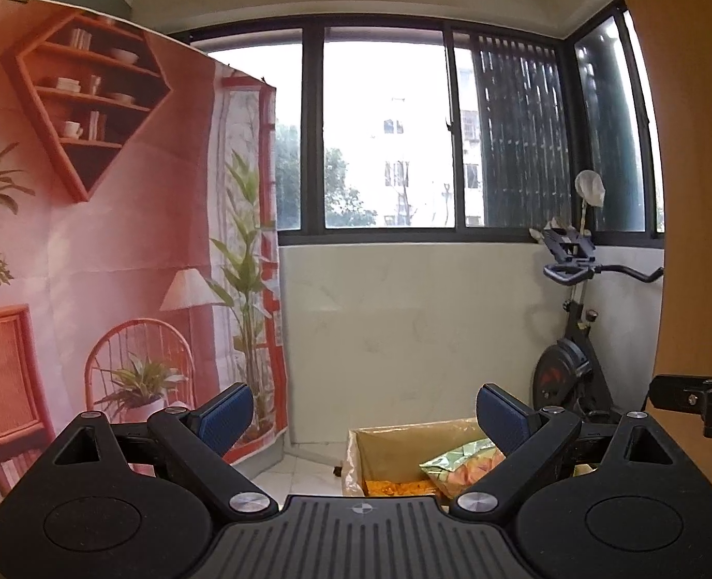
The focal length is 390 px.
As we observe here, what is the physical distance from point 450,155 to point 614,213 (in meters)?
0.932

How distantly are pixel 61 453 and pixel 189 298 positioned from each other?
117.9 centimetres

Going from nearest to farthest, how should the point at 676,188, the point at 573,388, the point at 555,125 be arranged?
1. the point at 676,188
2. the point at 573,388
3. the point at 555,125

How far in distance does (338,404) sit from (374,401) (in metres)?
0.176

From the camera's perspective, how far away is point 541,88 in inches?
74.01

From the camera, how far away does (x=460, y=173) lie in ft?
6.221

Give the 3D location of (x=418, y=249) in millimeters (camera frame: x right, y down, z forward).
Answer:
(293, -186, 1793)

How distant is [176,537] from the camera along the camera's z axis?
0.155ft

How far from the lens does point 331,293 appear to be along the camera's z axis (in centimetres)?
179.7

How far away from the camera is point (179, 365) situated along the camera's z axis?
3.642ft

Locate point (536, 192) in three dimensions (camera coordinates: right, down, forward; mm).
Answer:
(998, -540, 1941)

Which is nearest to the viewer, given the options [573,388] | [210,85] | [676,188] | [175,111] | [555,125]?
[676,188]

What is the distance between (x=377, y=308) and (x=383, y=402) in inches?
18.51

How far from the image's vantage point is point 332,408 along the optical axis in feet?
6.054

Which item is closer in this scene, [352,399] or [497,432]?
[497,432]

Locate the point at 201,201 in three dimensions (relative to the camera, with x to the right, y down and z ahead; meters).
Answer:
(-0.510, -0.290, 1.186)

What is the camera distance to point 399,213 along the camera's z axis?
1923 mm

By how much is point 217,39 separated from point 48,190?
5.359 feet

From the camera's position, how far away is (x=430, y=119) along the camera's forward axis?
188.0 cm

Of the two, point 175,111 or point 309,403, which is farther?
point 309,403

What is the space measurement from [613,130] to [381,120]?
1268 mm

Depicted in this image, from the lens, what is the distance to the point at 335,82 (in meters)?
1.845

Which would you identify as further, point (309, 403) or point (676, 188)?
point (309, 403)
